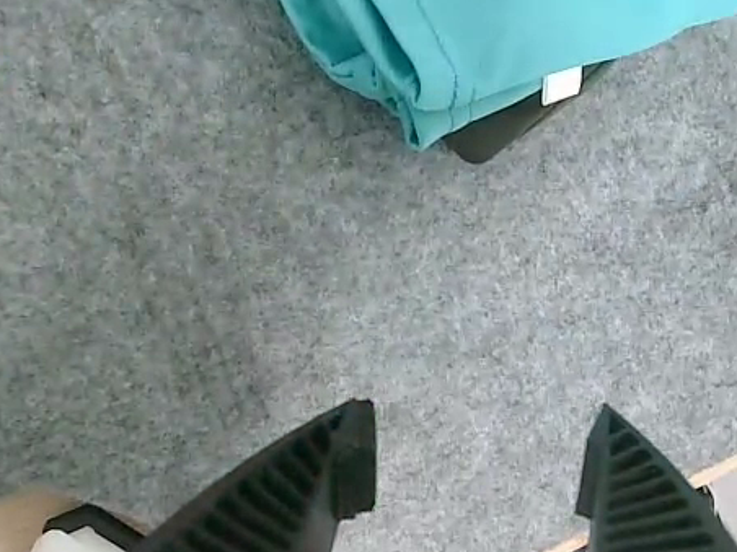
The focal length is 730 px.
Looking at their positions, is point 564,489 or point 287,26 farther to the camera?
point 564,489

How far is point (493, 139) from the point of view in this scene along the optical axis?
0.23m

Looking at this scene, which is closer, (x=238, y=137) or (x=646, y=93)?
(x=238, y=137)

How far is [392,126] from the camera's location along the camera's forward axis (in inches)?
9.49

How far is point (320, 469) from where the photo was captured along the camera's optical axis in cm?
11.3

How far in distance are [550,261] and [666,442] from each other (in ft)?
0.29

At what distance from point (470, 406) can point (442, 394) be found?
0.038 ft

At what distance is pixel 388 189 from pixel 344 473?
0.452 ft

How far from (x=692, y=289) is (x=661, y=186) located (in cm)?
4.2

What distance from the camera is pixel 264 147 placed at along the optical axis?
23.2cm

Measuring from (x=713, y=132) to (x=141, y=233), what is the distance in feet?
0.68

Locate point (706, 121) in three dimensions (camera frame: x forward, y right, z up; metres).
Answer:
(0.270, 0.126, 0.058)

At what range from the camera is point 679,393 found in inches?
10.84

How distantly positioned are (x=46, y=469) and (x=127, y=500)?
0.03 m

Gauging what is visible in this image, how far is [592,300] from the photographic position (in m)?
0.26

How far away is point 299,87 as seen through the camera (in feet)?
0.77

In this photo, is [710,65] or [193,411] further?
[710,65]

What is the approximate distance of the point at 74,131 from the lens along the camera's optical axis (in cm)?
22.0

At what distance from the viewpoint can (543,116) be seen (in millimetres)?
226

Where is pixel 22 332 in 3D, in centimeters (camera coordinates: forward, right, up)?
(21.9, -9.9, -1.7)

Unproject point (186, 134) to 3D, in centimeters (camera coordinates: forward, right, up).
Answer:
(22.7, -5.4, 4.2)
